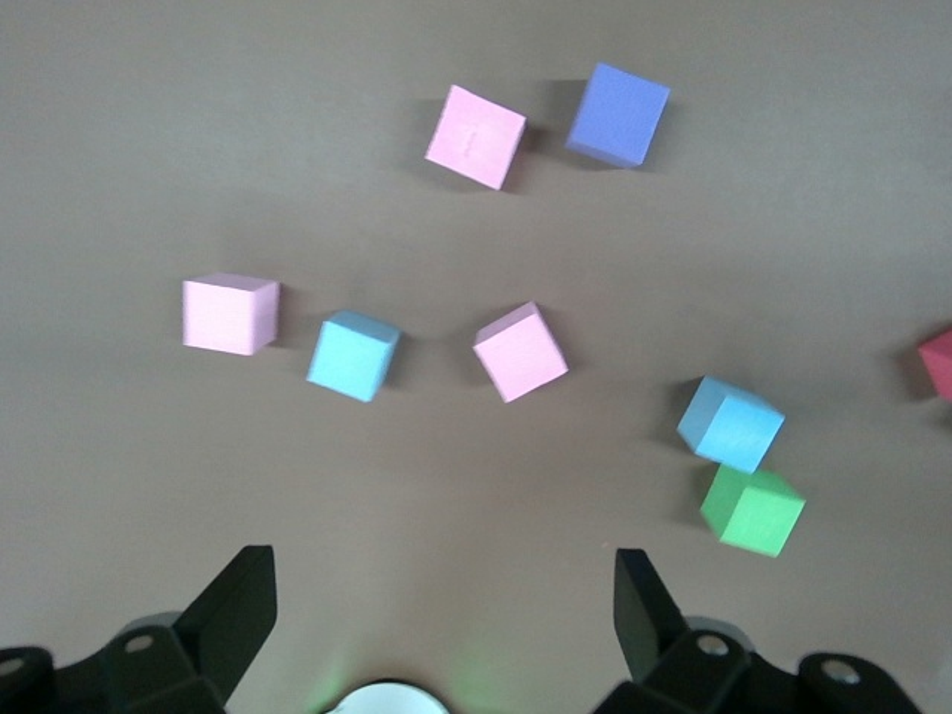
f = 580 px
> Suppose you tipped the photo onto its side so its top edge faced right. Which of the purple block near (229, 311) or the green cube near (751, 509) would sit nearer the left edge?
1) the green cube
2) the purple block
1)
> As a diptych made by cutting this image in two, which panel shows the purple block near (229, 311), left or right?
1) right
2) left
2)
> In a horizontally flipped copy of this photo, which side of the green cube near (751, 509) would the purple block near (229, 311) be on: right or left?
1) right
2) left
1)
> If I'm facing the camera, should I look to my right or left of the green cube near (751, 509) to find the light blue block near (354, 348)?
1) right
2) left
1)
